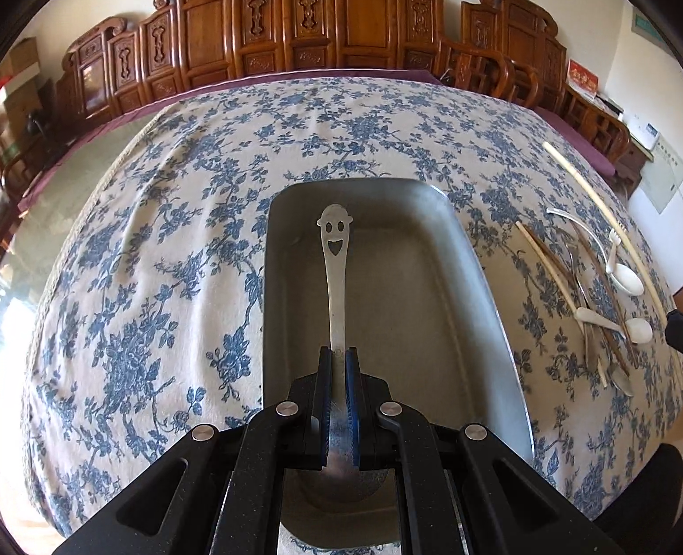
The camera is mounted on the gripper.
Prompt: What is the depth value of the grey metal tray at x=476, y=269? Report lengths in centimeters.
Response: about 14.5 cm

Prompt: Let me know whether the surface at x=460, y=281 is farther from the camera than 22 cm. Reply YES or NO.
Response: NO

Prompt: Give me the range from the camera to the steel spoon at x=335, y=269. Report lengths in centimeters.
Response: about 13.8 cm

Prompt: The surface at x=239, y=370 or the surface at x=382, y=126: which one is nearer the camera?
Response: the surface at x=239, y=370

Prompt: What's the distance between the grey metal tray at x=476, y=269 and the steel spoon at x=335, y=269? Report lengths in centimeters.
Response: about 8.2 cm

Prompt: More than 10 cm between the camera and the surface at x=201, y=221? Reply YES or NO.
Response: YES

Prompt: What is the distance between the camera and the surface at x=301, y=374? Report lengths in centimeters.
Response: about 16.1 cm

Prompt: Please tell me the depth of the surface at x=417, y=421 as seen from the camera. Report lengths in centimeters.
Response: about 7.1 cm

